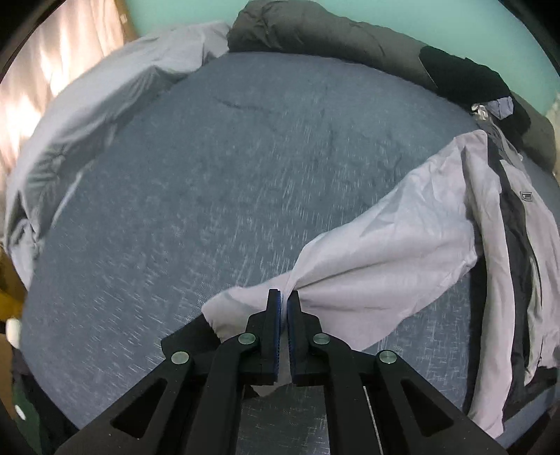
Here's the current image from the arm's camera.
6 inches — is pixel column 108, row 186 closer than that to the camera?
No
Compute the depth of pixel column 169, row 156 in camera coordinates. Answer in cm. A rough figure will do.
Approximately 30 centimetres
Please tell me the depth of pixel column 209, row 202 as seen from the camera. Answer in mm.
Approximately 256 millimetres
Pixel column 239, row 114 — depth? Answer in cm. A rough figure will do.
Approximately 37 centimetres
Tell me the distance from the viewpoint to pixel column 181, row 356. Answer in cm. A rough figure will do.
Approximately 6 centimetres
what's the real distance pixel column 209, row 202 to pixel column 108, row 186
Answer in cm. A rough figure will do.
Approximately 20 centimetres
